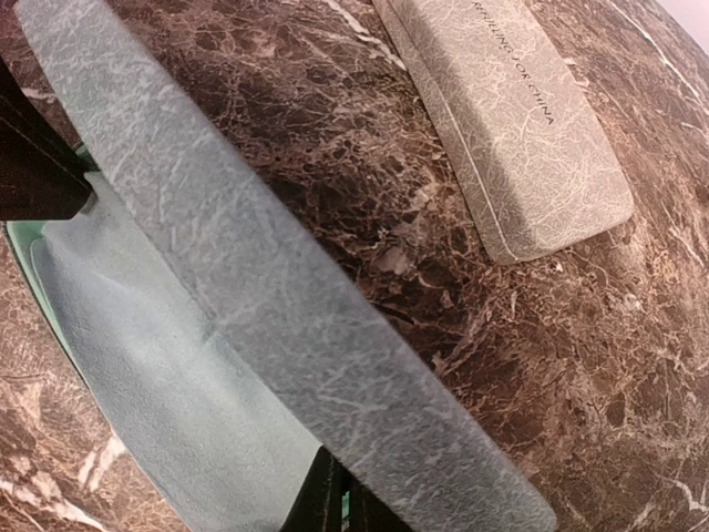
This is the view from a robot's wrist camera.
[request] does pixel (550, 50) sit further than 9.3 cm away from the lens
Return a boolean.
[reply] true
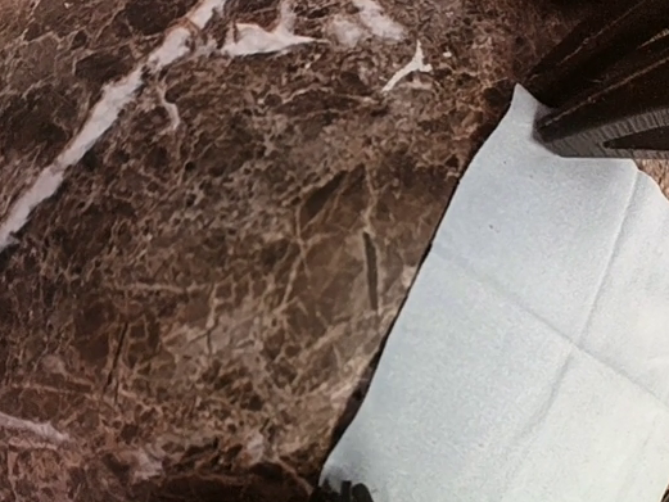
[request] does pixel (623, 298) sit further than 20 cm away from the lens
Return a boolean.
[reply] false
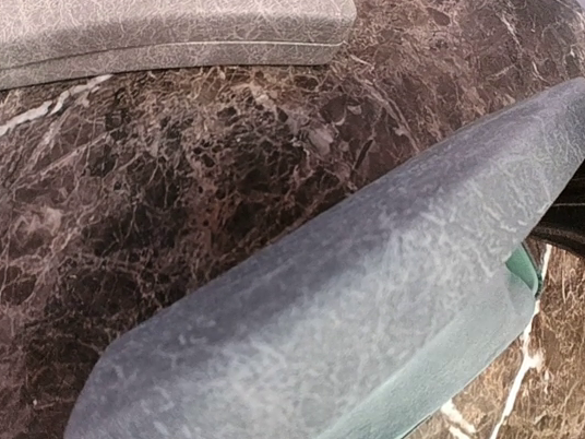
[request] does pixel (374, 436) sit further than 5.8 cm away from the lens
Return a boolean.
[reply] true
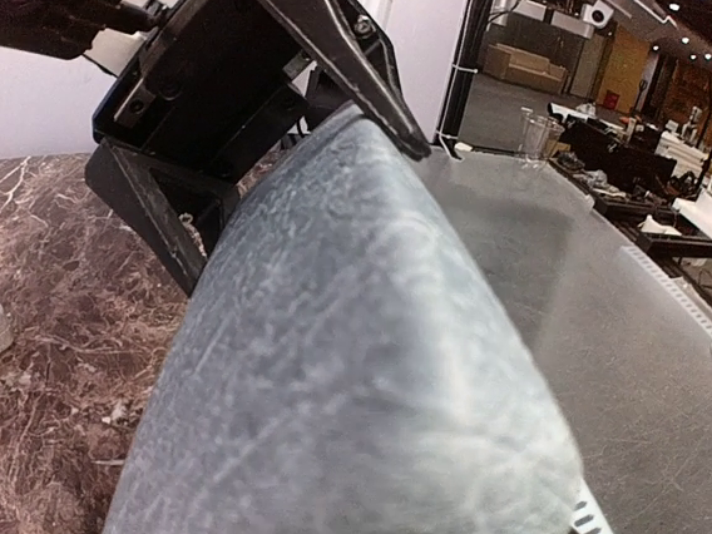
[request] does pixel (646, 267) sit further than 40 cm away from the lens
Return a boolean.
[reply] true
